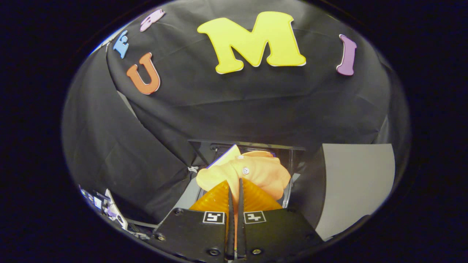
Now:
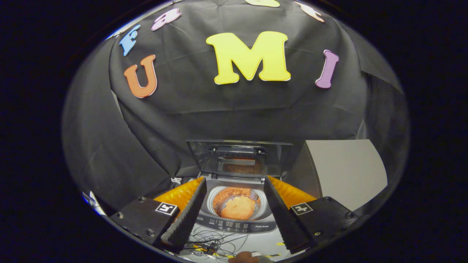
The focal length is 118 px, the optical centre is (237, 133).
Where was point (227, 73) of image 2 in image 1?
[229, 60]
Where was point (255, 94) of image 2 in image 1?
[265, 82]
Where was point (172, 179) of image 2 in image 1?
[189, 168]
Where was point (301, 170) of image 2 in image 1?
[311, 176]
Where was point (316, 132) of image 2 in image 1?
[338, 124]
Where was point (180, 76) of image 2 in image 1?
[181, 69]
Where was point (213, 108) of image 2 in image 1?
[222, 98]
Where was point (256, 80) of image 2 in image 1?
[264, 66]
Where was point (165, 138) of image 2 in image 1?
[179, 130]
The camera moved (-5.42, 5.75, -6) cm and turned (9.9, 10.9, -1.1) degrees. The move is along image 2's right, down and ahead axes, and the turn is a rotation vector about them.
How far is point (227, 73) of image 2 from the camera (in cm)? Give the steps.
Match in image 1: (229, 60)
Lens distortion: too large to triangulate
Estimated depth ≈ 48.0 cm
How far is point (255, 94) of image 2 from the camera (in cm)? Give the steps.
Match in image 1: (265, 82)
Lens distortion: too large to triangulate
Estimated depth ≈ 56.8 cm
